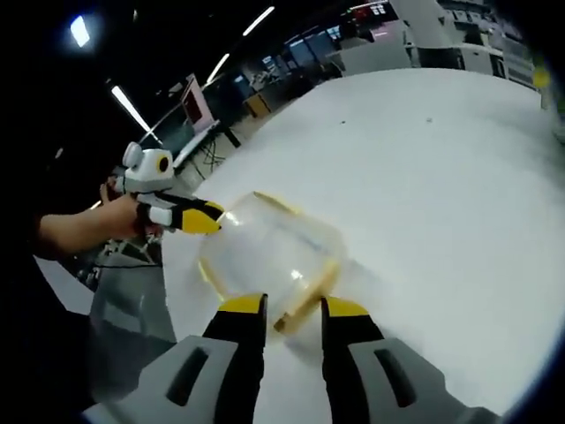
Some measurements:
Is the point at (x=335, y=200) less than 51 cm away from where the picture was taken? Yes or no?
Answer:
yes
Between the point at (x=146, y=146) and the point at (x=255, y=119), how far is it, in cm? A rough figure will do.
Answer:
345 cm
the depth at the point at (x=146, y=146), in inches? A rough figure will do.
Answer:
162 in
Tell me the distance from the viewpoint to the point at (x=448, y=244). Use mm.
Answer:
140 mm
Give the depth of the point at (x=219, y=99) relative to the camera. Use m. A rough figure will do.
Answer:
4.34 m
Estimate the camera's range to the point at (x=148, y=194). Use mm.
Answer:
210 mm
